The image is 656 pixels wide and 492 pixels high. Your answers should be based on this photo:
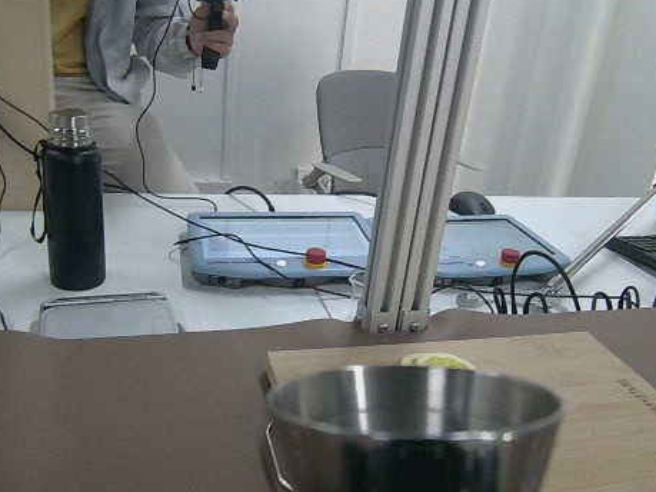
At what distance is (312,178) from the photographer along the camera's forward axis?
81.24 inches

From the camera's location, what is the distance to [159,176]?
1.362 meters

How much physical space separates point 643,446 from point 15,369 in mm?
493

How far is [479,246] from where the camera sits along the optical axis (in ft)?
3.640

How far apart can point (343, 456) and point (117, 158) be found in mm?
1276

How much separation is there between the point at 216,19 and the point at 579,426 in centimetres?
102.7

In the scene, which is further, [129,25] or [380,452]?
[129,25]

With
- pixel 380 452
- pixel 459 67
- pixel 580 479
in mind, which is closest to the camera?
pixel 380 452

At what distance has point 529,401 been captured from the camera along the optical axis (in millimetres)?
224

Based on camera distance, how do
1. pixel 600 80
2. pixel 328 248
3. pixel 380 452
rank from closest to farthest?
1. pixel 380 452
2. pixel 328 248
3. pixel 600 80

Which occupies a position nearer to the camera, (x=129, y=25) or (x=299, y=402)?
(x=299, y=402)

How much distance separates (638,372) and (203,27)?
3.322 feet

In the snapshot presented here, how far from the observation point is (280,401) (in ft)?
0.667

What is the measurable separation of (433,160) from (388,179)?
0.043m

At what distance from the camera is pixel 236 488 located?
0.438m

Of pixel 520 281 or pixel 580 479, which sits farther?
pixel 520 281

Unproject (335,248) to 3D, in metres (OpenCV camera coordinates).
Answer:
(0.011, 0.003, 1.026)

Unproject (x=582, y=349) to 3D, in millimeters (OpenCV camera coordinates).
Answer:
(243, 99, 627)

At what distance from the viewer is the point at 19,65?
1042 millimetres

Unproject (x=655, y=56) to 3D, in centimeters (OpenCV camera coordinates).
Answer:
(115.0, -66.5, 232.4)

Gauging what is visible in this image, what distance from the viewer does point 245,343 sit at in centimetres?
60.5

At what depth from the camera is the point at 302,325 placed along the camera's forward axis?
2.103 feet

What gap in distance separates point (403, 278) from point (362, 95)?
63.76 inches
